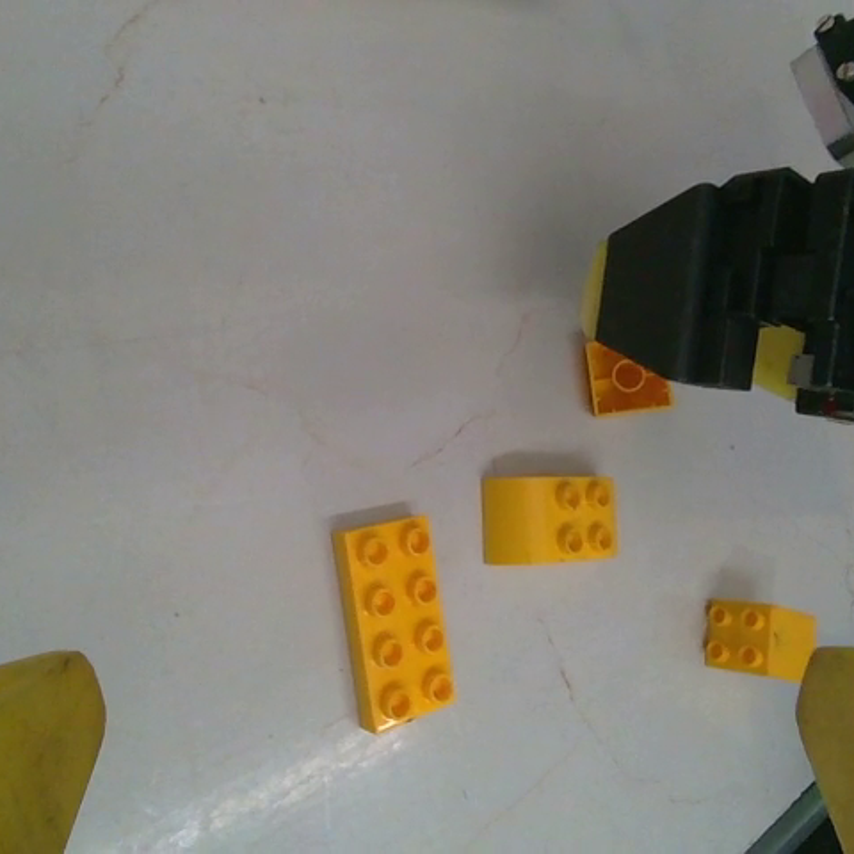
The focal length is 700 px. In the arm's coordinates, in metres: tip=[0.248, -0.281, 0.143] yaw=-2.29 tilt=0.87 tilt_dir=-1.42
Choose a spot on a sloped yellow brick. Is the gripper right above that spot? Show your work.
Sloped yellow brick: at (552, 516)
Spot straight below the gripper: (172, 619)
Error right in the picture ≈ 0.127 m
Error up in the picture ≈ 0.030 m
Picture right, in the arm's axes = (cos(yaw), sin(yaw)) = (cos(-2.29), sin(-2.29)) = (-0.659, -0.752)
Picture up, in the arm's axes = (-sin(yaw), cos(yaw)) = (0.752, -0.659)
Move = error right × picture right + error up × picture up = 0.127 × (-0.659, -0.752) + 0.030 × (0.752, -0.659) = (-0.061, -0.115) m
Target = tip + move = (0.248, -0.281) + (-0.061, -0.115) = (0.187, -0.396) m
Distance to move = √((-0.061)² + (-0.115)²) = 0.130 m
Lined up (within 0.02 m)? 0.130 ≥ 0.02, so no
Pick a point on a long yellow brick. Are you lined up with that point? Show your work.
Long yellow brick: at (395, 623)
Spot straight below the gripper: (172, 619)
Error right in the picture ≈ 0.067 m
Error up in the picture ≈ -0.005 m
Picture right, in the arm's axes = (cos(yaw), sin(yaw)) = (cos(-2.29), sin(-2.29)) = (-0.659, -0.752)
Picture up, in the arm's axes = (-sin(yaw), cos(yaw)) = (0.752, -0.659)
Move = error right × picture right + error up × picture up = 0.067 × (-0.659, -0.752) + (-0.005) × (0.752, -0.659) = (-0.048, -0.047) m
Target = tip + move = (0.248, -0.281) + (-0.048, -0.047) = (0.200, -0.328) m
Distance to move = √((-0.048)² + (-0.047)²) = 0.067 m
Lined up (within 0.02 m)? 0.067 ≥ 0.02, so no
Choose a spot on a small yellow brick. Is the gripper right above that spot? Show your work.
Small yellow brick: at (757, 637)
Spot straight below the gripper: (172, 619)
Error right in the picture ≈ 0.248 m
Error up in the picture ≈ -0.024 m
Picture right, in the arm's axes = (cos(yaw), sin(yaw)) = (cos(-2.29), sin(-2.29)) = (-0.659, -0.752)
Picture up, in the arm's axes = (-sin(yaw), cos(yaw)) = (0.752, -0.659)
Move = error right × picture right + error up × picture up = 0.248 × (-0.659, -0.752) + (-0.024) × (0.752, -0.659) = (-0.181, -0.171) m
Target = tip + move = (0.248, -0.281) + (-0.181, -0.171) = (0.067, -0.452) m
Distance to move = √((-0.181)² + (-0.171)²) = 0.249 m
Lined up (within 0.02 m)? 0.249 ≥ 0.02, so no
